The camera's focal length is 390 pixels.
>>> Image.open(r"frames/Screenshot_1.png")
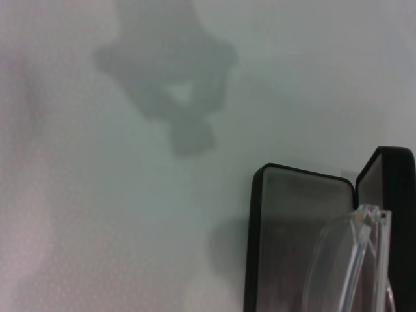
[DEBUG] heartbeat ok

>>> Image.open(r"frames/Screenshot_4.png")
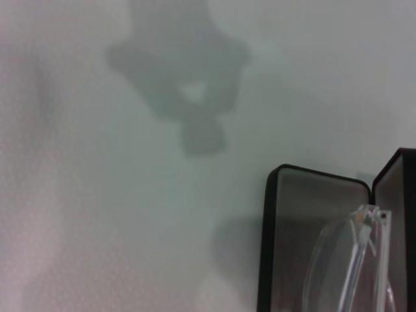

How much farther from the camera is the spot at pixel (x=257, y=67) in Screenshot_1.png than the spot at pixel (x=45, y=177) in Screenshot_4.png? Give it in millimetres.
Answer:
73
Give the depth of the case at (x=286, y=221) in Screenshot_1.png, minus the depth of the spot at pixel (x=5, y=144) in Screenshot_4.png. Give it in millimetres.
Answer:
35
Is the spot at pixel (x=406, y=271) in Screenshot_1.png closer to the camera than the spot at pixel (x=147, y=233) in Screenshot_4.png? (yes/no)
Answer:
Yes.
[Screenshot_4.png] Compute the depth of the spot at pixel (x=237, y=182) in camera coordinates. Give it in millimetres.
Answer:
228
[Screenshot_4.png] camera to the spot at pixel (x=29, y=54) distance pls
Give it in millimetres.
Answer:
213
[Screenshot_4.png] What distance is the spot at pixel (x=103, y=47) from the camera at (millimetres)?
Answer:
227
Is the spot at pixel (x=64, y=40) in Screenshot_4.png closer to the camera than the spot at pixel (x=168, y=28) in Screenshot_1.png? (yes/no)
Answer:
Yes.
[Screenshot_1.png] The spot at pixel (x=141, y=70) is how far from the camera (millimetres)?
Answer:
238
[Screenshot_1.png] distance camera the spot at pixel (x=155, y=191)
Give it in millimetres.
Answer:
218
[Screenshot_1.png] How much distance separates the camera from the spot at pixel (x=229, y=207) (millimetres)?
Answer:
230
